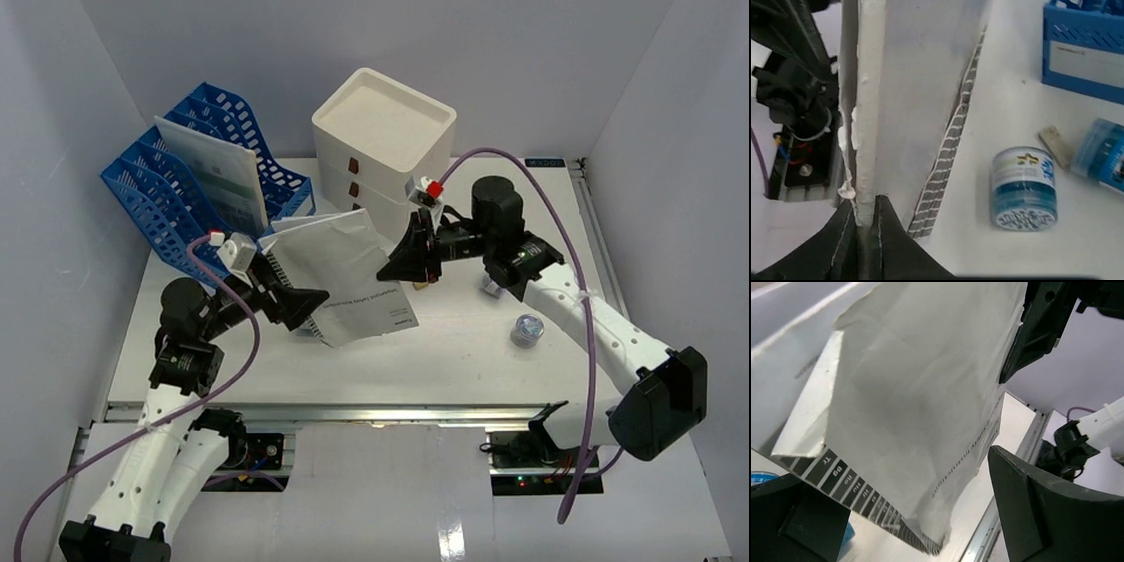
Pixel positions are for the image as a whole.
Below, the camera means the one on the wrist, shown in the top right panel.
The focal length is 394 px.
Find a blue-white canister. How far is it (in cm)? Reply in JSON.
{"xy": [1023, 189], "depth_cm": 38.9}
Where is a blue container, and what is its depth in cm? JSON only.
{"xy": [1119, 156], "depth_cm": 37.9}
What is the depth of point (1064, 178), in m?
0.446
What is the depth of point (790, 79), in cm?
47.5
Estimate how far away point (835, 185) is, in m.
0.540
